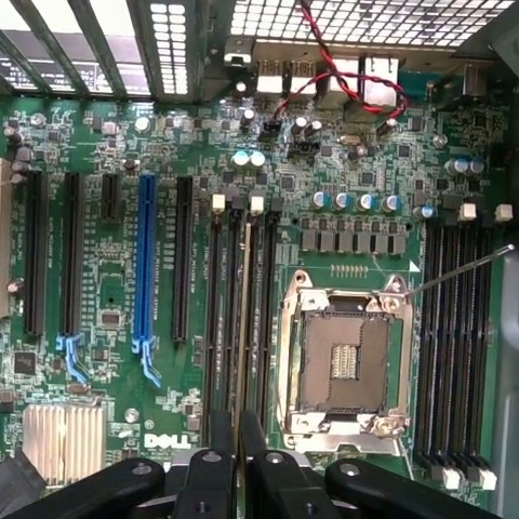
> To get to the green circuit board near x=107, y=130 in this view, which way must the silver processor socket near x=344, y=357 slide, left or right?
left
> From the viewpoint of the camera, is the thin dark ram stick near x=241, y=323 to the right or left of the silver processor socket near x=344, y=357?
left
> Is the silver processor socket near x=344, y=357 too wide to be grasped by fingers that can open only to 0.03 meters? True or false?
true
> The direction from the green circuit board near x=107, y=130 to the thin dark ram stick near x=241, y=323 in the image: down or up?
down
> In the image, to move the green circuit board near x=107, y=130 to the silver processor socket near x=344, y=357, is the direction down or up?
down
